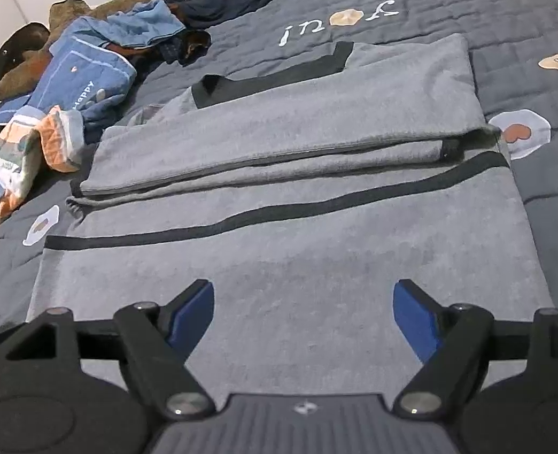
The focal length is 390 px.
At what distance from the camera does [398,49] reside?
42.8 cm

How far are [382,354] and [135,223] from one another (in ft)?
0.91

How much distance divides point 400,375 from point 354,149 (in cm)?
19.7

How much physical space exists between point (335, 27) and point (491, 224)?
1.504ft

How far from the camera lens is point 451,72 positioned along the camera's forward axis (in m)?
0.35

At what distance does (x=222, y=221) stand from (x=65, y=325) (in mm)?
253

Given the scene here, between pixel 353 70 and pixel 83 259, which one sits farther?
pixel 353 70

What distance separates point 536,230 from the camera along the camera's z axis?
0.23 meters

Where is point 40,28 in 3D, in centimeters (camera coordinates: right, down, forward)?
(-79.1, -62.1, 100.9)

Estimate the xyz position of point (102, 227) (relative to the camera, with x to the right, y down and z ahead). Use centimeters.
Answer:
(-19.4, 0.3, 41.0)

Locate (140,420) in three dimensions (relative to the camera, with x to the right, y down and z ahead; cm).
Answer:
(-2.1, 3.0, 5.4)

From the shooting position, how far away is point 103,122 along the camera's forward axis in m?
0.59

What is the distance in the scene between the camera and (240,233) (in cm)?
31.5

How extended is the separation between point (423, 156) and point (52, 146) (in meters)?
0.49

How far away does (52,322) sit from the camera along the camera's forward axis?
0.266ft

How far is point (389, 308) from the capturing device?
0.773ft

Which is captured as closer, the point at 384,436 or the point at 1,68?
the point at 384,436

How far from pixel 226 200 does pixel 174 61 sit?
472 mm

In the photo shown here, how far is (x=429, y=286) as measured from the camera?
0.756 ft

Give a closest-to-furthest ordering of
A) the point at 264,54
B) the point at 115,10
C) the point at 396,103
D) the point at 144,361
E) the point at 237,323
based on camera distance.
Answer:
the point at 144,361 → the point at 237,323 → the point at 396,103 → the point at 264,54 → the point at 115,10

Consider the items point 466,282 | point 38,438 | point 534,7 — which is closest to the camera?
point 38,438

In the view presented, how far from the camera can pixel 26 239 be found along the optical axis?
468 mm
